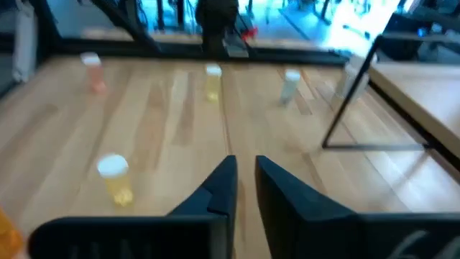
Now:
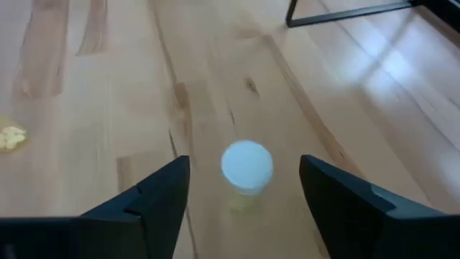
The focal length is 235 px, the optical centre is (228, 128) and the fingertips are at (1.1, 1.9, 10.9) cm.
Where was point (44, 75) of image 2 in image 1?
[148, 154]
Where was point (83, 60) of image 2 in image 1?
[175, 149]
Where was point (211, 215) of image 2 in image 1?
out of view
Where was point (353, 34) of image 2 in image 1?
[375, 165]
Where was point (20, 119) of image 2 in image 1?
[130, 184]
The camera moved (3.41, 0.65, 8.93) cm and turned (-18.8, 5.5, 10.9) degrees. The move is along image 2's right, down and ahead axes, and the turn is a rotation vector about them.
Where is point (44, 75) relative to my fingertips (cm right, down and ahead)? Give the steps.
Same point in image 1: (148, 154)
Lens distortion: small
With the camera's turn undone = (148, 154) rotated by (18.8, -5.5, -10.9) degrees = (120, 94)
Parallax in x = 120 - 44 = 76 px
Pixels from centre = 120 - 228 = -108 px
Depth = (focal length × move right - pixels from centre × move ahead) / parallax = (235 × 3.41 - (-108) × 8.93) / 76 = (801.35 - (-964.44)) / 76 = 1765.79 / 76 = 23.2 cm
Right of the camera ≈ -18.5 cm
Down from the camera ≈ -5.3 cm
Offset = (right, down, depth) - fingertips = (-18.5, -5.3, 23.2) - (1.1, 1.9, 10.9) = (-19.6, -7.2, 12.3) cm
Between the fingers? no
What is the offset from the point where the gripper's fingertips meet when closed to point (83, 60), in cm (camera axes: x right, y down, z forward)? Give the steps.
Same point in image 1: (175, 149)
Lens distortion: small
With the camera's turn undone = (175, 149) rotated by (18.8, -5.5, -10.9) degrees = (147, 83)
Parallax in x = 147 - 83 = 64 px
Pixels from centre = 147 - 228 = -81 px
Depth = (focal length × move right - pixels from centre × move ahead) / parallax = (235 × 3.41 - (-81) × 8.93) / 64 = (801.35 - (-723.33)) / 64 = 1524.68 / 64 = 23.8 cm
Right of the camera ≈ -15.0 cm
Down from the camera ≈ -6.9 cm
Offset = (right, down, depth) - fingertips = (-15.0, -6.9, 23.8) - (1.1, 1.9, 10.9) = (-16.1, -8.8, 12.9) cm
Between the fingers? no
